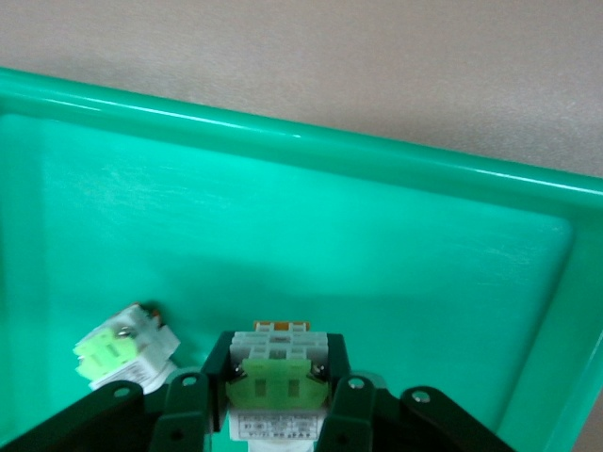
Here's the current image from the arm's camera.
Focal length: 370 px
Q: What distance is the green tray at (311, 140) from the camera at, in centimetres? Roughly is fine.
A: ~15 centimetres
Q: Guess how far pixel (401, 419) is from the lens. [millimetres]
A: ~107 millimetres
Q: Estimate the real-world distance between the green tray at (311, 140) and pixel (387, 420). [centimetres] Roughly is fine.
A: ~10 centimetres
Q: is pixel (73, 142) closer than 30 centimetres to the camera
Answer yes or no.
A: yes
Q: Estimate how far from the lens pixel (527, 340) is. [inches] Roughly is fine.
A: ~8 inches
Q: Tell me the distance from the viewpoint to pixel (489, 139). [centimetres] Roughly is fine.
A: ~17 centimetres
